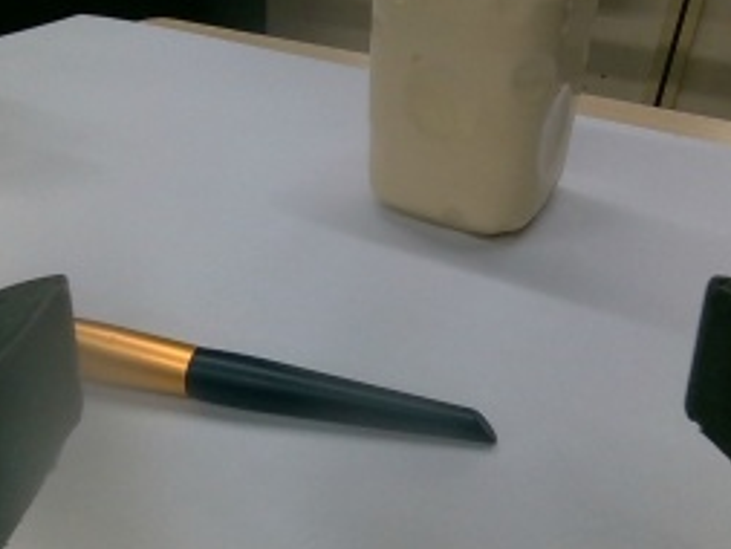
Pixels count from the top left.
Q: Depth reading at pixel (720, 1)?
A. 0.62 m
B. 1.26 m
A: B.
Q: Pixel (720, 1) from pixel (281, 62), distance?
A. 0.19 m
B. 1.13 m
C. 0.62 m
D. 0.34 m
A: B.
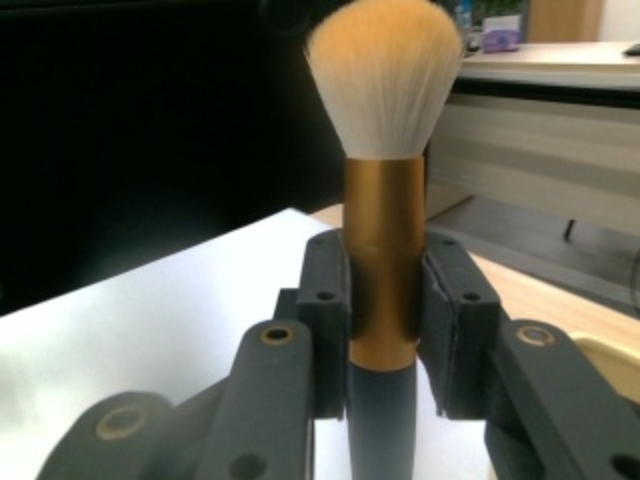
Q: Depth reading at pixel (129, 453)?
A. 0.05 m
B. 0.11 m
A: A.
Q: Pixel (389, 27) from pixel (487, 265), distance?
A. 0.90 m
B. 0.48 m
C. 0.25 m
A: B.
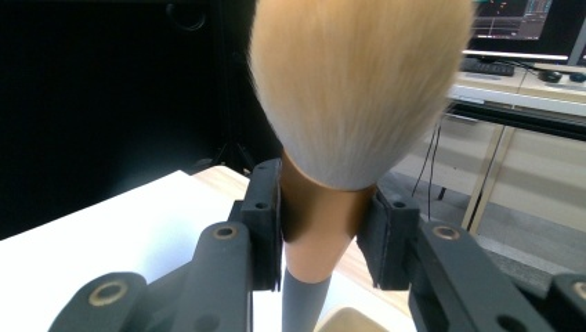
Q: Depth reading at pixel (54, 244)?
A. 0.66 m
B. 0.30 m
C. 0.44 m
D. 0.20 m
A: C.
Q: Pixel (141, 57) from pixel (578, 177), distance?
A. 1.73 m
B. 0.84 m
C. 7.38 m
D. 3.58 m
A: A.
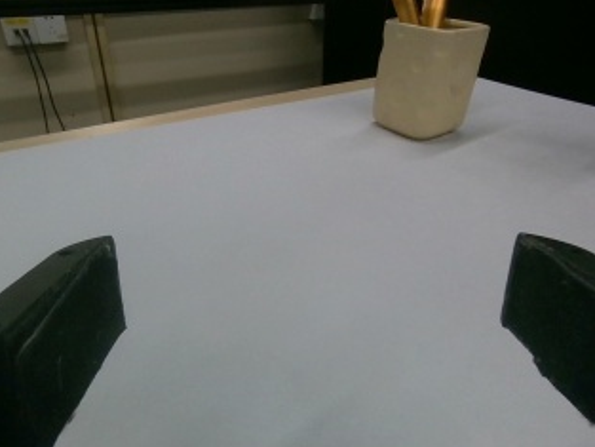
Q: Depth reading at pixel (88, 356)?
A. 0.04 m
B. 0.15 m
C. 0.08 m
D. 0.30 m
A: C.
Q: Pixel (86, 174) from pixel (94, 18), distance?
A. 1.98 m
B. 1.18 m
A: B.
